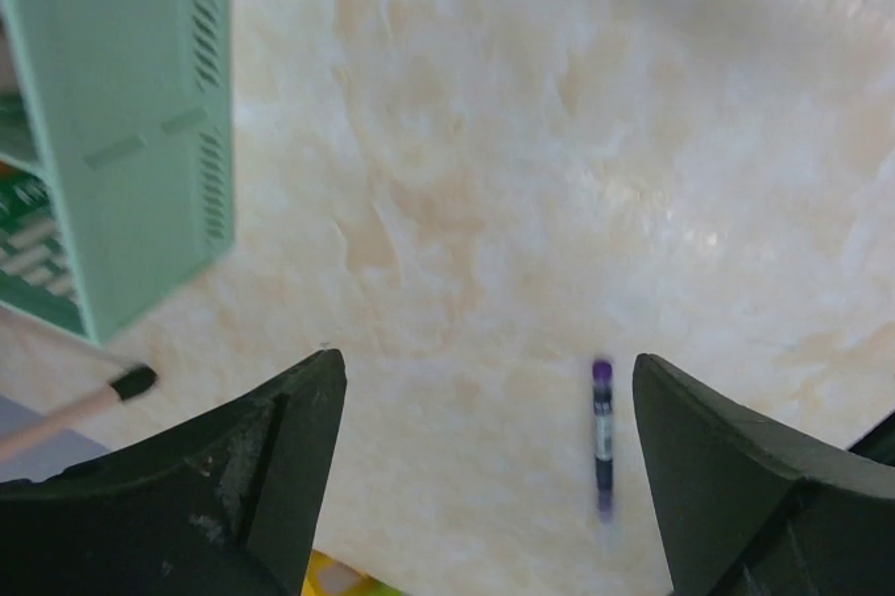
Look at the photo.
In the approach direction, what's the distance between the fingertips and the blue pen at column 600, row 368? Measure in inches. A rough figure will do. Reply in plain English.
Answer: The approach-axis offset between the TCP and the blue pen at column 600, row 368 is 3 in.
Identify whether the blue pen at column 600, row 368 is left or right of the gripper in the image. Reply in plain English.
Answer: Relative to the gripper, the blue pen at column 600, row 368 is on the right.
